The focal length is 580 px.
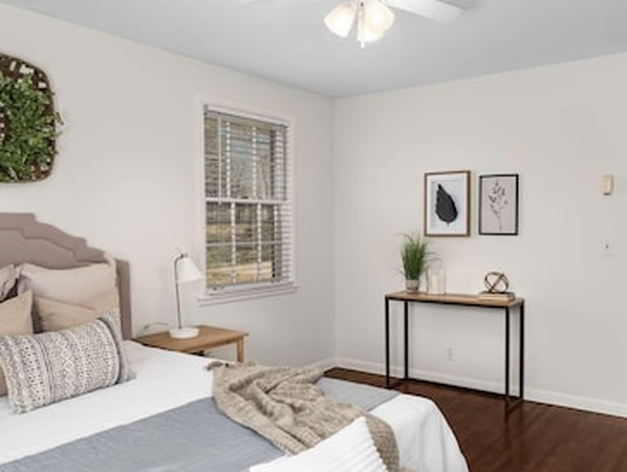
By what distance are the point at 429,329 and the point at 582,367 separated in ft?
4.03

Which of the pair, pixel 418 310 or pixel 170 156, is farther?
pixel 418 310

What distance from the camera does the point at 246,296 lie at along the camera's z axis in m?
4.43

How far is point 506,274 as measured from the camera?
14.5ft

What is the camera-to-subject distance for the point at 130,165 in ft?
12.0

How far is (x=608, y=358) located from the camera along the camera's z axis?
13.0 ft

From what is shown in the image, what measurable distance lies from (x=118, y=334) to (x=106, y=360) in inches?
8.0

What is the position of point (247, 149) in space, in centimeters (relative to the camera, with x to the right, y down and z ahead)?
(-51, -67, 457)

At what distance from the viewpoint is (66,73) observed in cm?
334

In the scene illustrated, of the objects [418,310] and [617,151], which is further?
[418,310]

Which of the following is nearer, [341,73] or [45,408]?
[45,408]

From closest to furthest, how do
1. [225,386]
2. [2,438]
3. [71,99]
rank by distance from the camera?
[2,438] < [225,386] < [71,99]

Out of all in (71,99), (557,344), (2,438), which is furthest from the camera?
(557,344)

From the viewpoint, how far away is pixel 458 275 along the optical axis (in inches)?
184

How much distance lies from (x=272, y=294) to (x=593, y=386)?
8.09 feet

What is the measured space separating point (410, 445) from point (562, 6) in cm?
234

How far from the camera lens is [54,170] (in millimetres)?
3270

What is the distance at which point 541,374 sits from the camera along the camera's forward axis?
4.27 metres

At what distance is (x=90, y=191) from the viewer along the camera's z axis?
11.3ft

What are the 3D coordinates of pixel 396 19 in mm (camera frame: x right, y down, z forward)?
(470, -1214, 3261)

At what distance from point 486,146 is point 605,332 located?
1.62 m

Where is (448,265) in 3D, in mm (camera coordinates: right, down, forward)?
(1106, 241, 4717)

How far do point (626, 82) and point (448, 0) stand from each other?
5.47 ft
